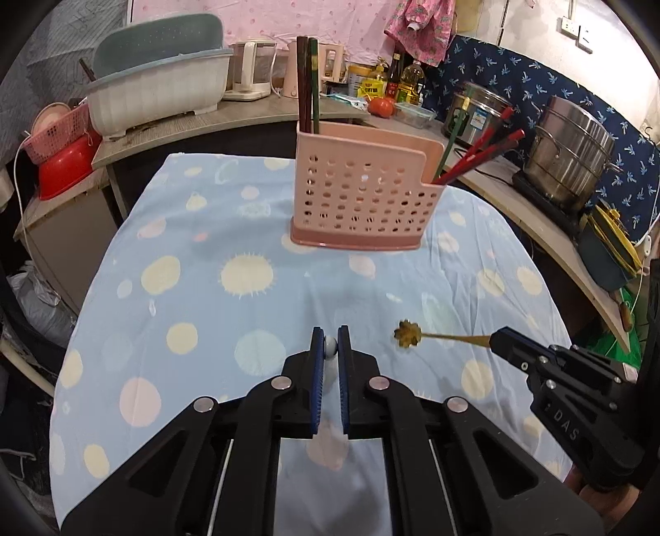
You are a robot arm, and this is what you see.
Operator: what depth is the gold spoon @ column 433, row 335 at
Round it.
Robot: 26 cm
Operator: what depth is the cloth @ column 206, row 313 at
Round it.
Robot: 24 cm
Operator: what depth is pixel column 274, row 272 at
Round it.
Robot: 29 cm
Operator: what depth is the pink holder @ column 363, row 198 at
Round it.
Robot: 28 cm
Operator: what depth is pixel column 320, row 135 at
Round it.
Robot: 23 cm
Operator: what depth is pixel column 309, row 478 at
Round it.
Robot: 15 cm
